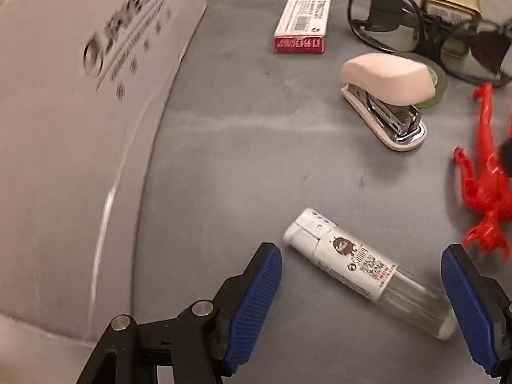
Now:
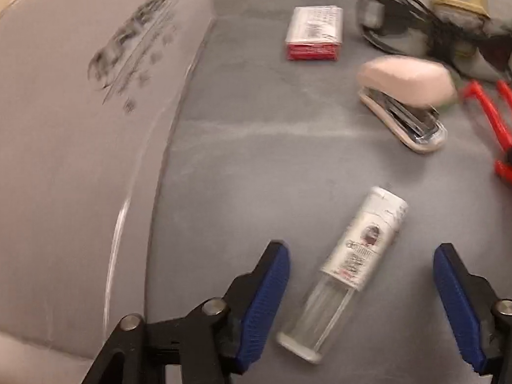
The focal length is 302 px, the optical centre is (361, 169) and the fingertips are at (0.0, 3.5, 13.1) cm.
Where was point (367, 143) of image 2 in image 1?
[345, 139]
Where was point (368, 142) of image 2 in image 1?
[347, 139]
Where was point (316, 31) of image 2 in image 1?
[303, 23]
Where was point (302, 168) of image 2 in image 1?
[279, 162]
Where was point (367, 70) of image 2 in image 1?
[348, 66]
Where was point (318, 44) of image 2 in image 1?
[302, 37]
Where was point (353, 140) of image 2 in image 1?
[333, 136]
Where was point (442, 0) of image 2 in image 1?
out of view
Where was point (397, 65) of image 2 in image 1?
[377, 62]
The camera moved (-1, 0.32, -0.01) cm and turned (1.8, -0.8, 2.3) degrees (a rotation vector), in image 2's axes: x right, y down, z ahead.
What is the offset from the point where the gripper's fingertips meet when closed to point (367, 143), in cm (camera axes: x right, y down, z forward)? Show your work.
Match in image 1: (345, 139)
Lens distortion: small
Corrected for the turn = (345, 139) rotated by (-1.8, 0.8, -2.3) degrees = (348, 149)
Disparity in x = 348 − 367 = -19 px
Pixels from centre = 348 − 361 = -13 px
Depth = (focal length × move right − pixels from centre × move ahead) / disparity = (302 × (-1) − (-13) × (-0.01)) / (-19) = (-302 − 0.13) / (-19) = -302.13 / (-19) = 15.9 cm
Right of the camera = (x − centre x) × depth / focal length = (367 − 361) × 15.9 / 302 = 0.3 cm
Down from the camera = (y − centre y) × depth / focal length = (143 − 169) × 15.9 / 302 = -1.4 cm
From the fingertips = (right, down, depth) − fingertips = (0.3, -1.4, 15.9) − (0.0, 3.5, 13.1) = (0.3, -4.9, 2.8) cm
Between the fingers? no
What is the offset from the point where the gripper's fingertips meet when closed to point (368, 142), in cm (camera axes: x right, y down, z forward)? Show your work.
Match in image 1: (347, 139)
Lens distortion: small
Corrected for the turn = (347, 139) rotated by (-1.8, 0.8, -2.3) degrees = (350, 149)
Disparity in x = 350 − 368 = -18 px
Pixels from centre = 350 − 361 = -11 px
Depth = (focal length × move right − pixels from centre × move ahead) / disparity = (302 × (-1) − (-11) × (-0.01)) / (-18) = (-302 − 0.11) / (-18) = -302.11 / (-18) = 16.8 cm
Right of the camera = (x − centre x) × depth / focal length = (368 − 361) × 16.8 / 302 = 0.4 cm
Down from the camera = (y − centre y) × depth / focal length = (142 − 169) × 16.8 / 302 = -1.5 cm
From the fingertips = (right, down, depth) − fingertips = (0.4, -1.5, 16.8) − (0.0, 3.5, 13.1) = (0.4, -5.0, 3.7) cm
Between the fingers? no
